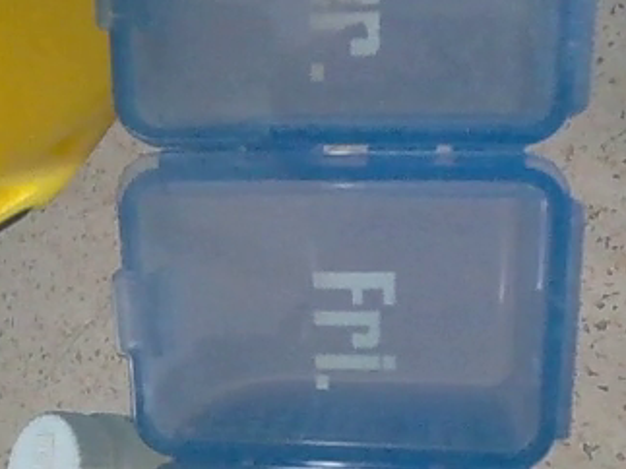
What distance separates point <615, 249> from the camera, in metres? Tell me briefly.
Somewhere near 0.255 m.
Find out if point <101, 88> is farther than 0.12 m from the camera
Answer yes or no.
No.
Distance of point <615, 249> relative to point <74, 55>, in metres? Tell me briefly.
It's about 0.222 m.
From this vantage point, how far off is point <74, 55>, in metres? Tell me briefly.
0.075 m from the camera.
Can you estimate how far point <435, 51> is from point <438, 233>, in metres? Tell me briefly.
I get 0.014 m.
